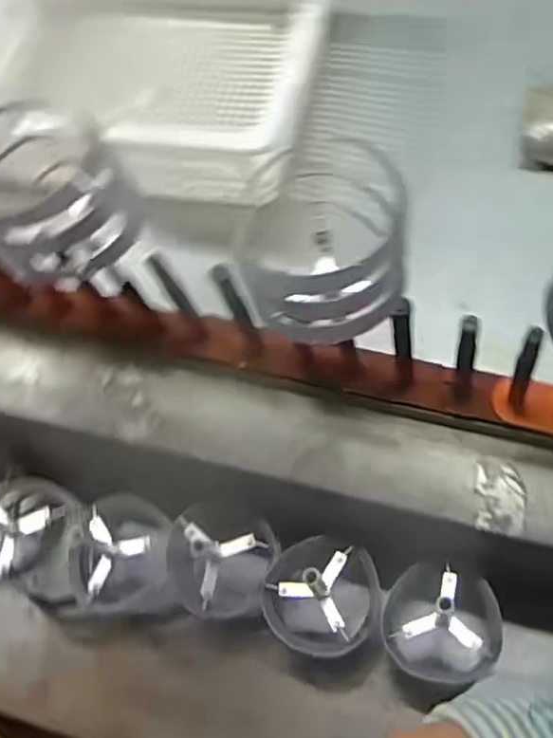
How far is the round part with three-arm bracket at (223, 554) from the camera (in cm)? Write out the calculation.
Edge pixels: (223, 503), (223, 620)
Actual span: about 12.0 cm
Apparent span = 620 - 503 = 117 px
Focal length: about 680 px
Distance from the camera = focal length * actual span / apparent span = 680 * 12.0 / 117 = 69.7 cm
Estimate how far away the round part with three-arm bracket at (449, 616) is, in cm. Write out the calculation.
Edge pixels: (444, 562), (444, 686)
Actual span: about 12.4 cm
Apparent span = 686 - 562 = 124 px
Distance from the camera = focal length * actual span / apparent span = 680 * 12.4 / 124 = 68.0 cm
